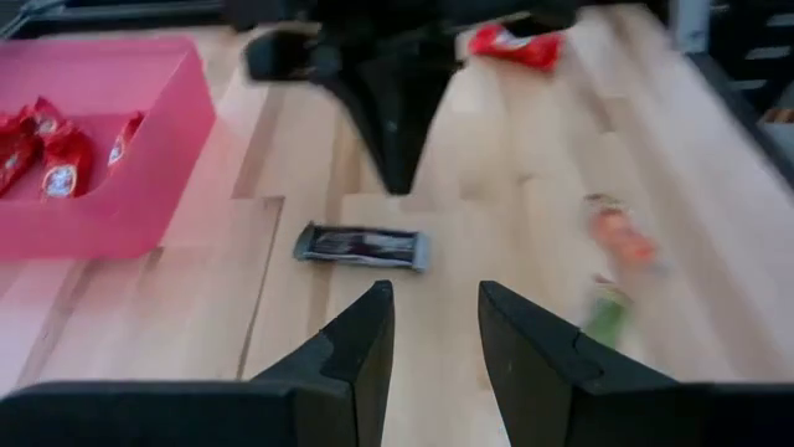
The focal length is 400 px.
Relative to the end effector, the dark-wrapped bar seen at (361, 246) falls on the left.
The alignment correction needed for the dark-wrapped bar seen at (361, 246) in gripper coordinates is 3.6 cm left and 4.7 cm down.
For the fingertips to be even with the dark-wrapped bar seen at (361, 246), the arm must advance 14.9 cm.
